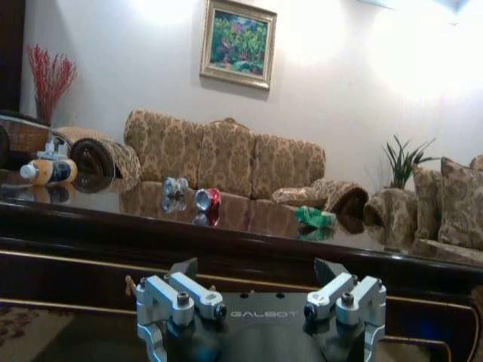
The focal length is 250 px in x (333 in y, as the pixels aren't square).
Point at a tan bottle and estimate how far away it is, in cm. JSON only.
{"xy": [41, 171], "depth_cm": 75.3}
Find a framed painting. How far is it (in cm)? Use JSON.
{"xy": [238, 39], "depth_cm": 274.3}
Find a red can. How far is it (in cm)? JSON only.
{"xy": [207, 199], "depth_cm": 80.8}
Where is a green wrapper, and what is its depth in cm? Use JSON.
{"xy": [307, 215], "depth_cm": 83.9}
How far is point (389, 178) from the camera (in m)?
2.993
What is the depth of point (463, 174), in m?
1.486
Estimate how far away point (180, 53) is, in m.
2.688
